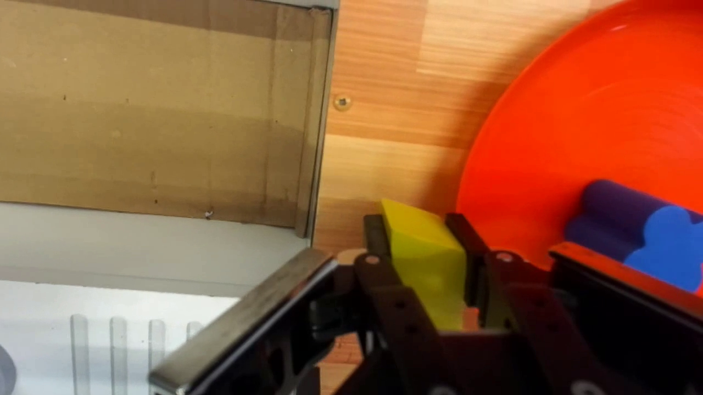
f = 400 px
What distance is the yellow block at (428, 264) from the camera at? 0.147 m.
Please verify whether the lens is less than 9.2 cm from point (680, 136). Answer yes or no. No.
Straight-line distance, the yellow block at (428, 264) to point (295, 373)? 0.063 m.
